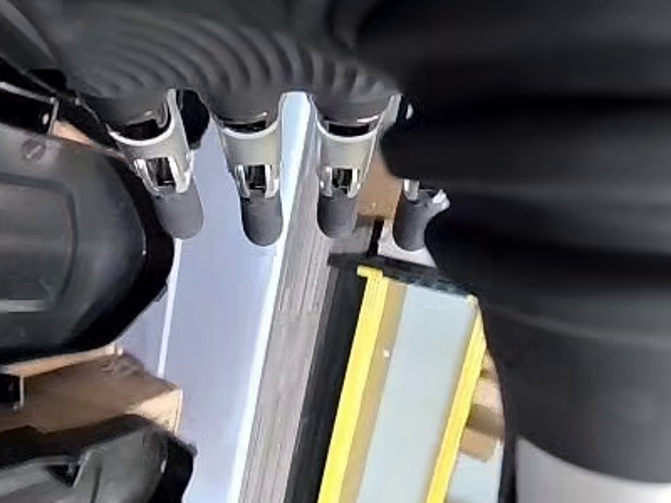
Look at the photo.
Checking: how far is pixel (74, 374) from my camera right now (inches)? 13.3 in from the camera.
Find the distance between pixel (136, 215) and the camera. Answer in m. I'd estimate 0.415 m.
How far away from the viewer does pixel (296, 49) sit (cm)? About 8.9 cm from the camera.
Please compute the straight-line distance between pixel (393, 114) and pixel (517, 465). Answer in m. Somewhere around 0.122 m.
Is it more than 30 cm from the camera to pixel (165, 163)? No
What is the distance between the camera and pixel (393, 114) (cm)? That's 16.8 cm.
